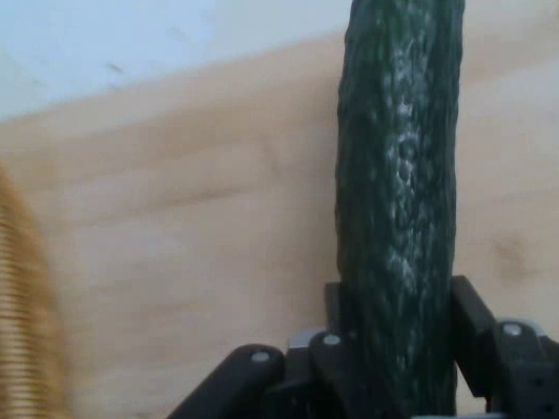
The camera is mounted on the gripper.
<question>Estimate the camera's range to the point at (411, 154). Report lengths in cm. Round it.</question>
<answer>17 cm</answer>
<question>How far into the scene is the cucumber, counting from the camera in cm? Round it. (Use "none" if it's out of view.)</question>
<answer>17 cm</answer>
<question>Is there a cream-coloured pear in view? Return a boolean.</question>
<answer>false</answer>
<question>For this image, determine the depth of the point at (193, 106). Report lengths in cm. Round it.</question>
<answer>32 cm</answer>
